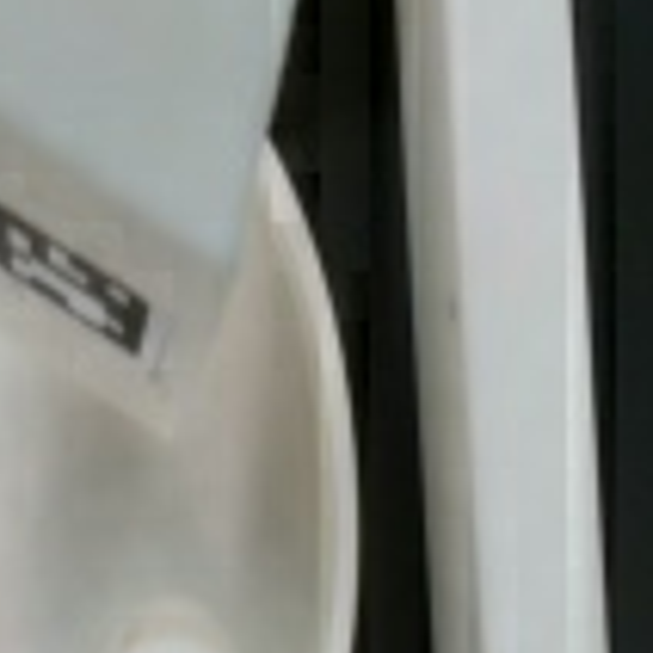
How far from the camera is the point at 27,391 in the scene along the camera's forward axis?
0.552ft

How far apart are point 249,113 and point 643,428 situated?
0.423ft

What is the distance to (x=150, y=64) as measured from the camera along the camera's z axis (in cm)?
8.8

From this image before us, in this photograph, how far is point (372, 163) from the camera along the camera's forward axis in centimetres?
18.6

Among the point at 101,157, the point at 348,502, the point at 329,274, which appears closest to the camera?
the point at 101,157

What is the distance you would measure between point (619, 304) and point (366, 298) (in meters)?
0.050

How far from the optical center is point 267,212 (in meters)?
0.154

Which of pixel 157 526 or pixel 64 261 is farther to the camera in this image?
pixel 157 526

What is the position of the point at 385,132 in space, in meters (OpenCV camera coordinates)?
(0.011, -0.021, 0.187)

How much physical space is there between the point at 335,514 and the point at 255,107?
7.2 centimetres

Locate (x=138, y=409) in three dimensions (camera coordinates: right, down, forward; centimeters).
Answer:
(-3.0, 0.8, 15.3)

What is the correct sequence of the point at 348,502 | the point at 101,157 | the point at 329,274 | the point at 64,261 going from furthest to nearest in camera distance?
the point at 329,274, the point at 348,502, the point at 64,261, the point at 101,157

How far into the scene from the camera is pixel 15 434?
16.8 cm

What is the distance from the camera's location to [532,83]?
161 millimetres

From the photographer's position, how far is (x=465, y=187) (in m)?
0.159

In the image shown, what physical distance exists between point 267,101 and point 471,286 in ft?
0.246

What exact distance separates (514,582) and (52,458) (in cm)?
8.0

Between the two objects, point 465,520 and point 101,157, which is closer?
point 101,157

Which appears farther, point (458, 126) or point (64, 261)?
point (458, 126)

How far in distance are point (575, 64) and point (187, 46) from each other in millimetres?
122

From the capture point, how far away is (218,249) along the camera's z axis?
3.53 inches

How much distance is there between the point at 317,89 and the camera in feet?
0.604

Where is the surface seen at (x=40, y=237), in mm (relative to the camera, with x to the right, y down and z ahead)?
(-33, -6, 108)
